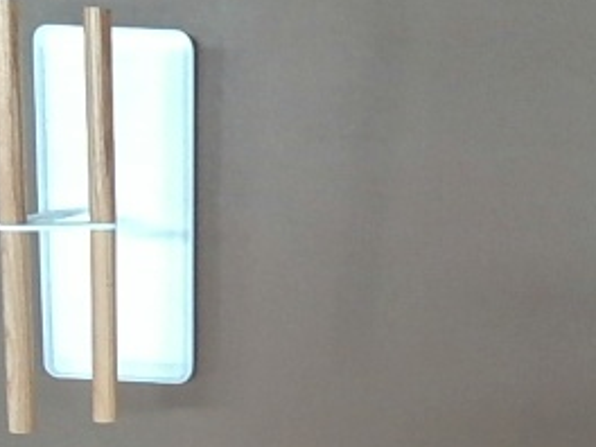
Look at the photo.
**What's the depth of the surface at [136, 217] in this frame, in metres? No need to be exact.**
0.63 metres

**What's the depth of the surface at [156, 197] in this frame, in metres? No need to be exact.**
0.62 metres

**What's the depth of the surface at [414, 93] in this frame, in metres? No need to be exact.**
0.60 metres

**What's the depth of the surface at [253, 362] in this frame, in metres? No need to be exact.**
0.63 metres

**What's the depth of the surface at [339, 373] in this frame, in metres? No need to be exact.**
0.62 metres

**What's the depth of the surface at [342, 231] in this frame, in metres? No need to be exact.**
0.62 metres

